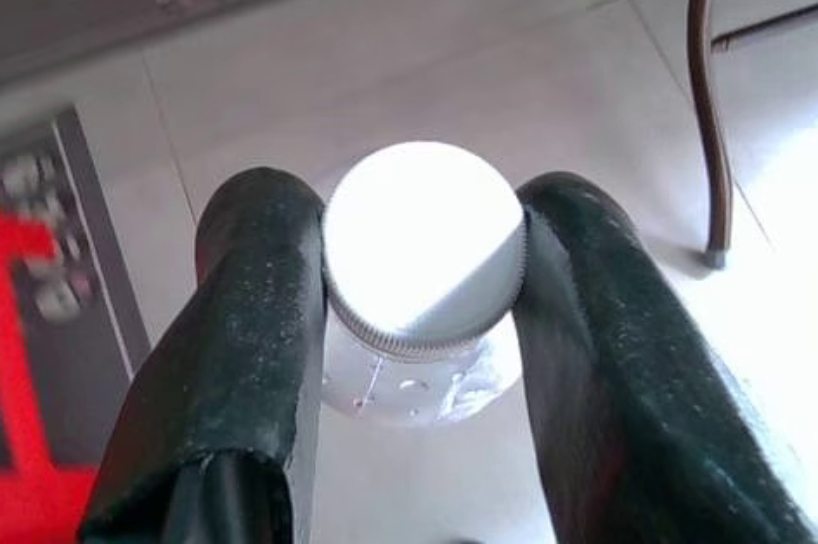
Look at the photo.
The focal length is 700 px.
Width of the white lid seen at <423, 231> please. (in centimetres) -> 2.6
